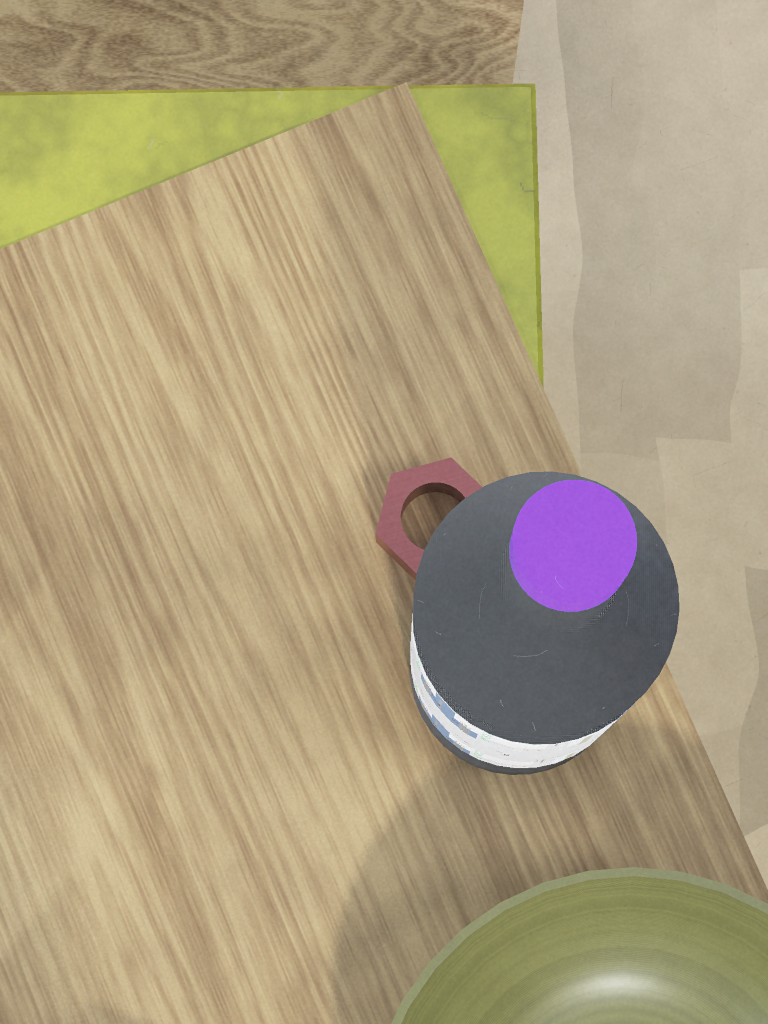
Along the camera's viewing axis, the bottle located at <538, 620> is 648 mm out.
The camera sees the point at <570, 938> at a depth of 868 mm.
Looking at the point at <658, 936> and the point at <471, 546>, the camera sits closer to the point at <471, 546>.
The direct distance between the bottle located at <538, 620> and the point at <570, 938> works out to 251 mm.
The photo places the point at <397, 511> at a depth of 892 mm.
